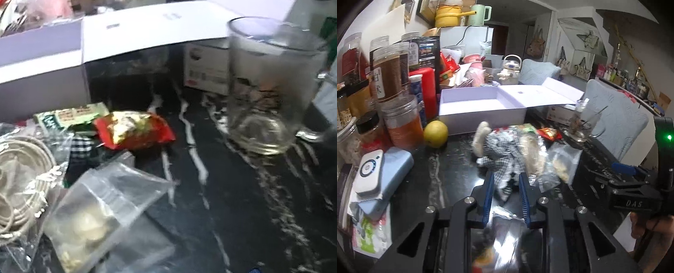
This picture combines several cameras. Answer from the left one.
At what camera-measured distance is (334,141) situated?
0.29 meters

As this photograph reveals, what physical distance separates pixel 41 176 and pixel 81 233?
0.06m

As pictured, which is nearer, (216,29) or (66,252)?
(66,252)

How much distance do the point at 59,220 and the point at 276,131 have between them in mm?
189

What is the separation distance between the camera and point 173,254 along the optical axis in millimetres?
184

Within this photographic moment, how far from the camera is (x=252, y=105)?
0.23 m

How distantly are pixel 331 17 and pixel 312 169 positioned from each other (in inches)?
81.63

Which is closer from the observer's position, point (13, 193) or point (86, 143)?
point (13, 193)

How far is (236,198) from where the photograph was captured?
22.4 centimetres

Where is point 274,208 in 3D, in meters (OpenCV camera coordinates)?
(0.085, 0.054, 0.216)

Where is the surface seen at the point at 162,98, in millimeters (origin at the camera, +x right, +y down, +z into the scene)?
(-7, -46, 348)

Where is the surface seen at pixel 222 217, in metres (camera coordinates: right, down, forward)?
(0.041, 0.059, 0.210)

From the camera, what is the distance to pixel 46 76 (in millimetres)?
289

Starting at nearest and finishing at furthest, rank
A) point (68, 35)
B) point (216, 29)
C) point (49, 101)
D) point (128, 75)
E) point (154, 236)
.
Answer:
point (154, 236) → point (49, 101) → point (216, 29) → point (128, 75) → point (68, 35)

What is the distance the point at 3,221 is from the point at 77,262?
0.06 m

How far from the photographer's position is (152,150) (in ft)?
0.89

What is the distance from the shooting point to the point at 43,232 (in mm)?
193

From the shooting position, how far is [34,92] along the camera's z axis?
0.968ft

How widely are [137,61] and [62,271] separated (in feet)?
1.12

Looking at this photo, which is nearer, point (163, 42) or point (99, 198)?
point (99, 198)

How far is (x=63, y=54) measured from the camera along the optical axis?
18.66 inches

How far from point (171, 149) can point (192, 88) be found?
0.13 metres

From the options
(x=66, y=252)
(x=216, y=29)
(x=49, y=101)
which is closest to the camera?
(x=66, y=252)
